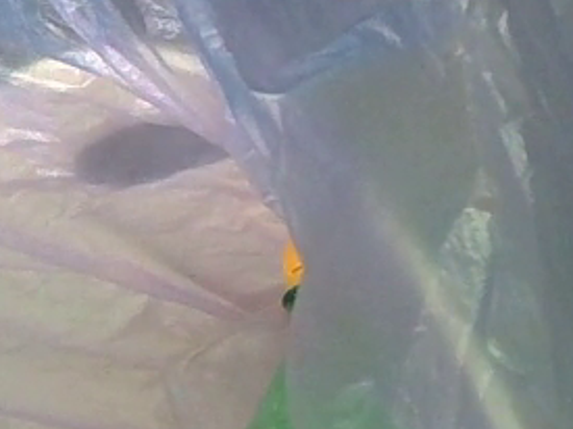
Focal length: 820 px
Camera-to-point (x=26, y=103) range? 158 millimetres.
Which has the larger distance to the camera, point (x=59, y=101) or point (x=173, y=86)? Point (x=59, y=101).
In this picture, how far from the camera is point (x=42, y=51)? 149 millimetres.
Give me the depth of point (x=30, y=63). 151 millimetres.
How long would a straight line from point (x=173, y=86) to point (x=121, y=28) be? 13 millimetres.
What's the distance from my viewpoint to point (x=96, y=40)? 141 millimetres.
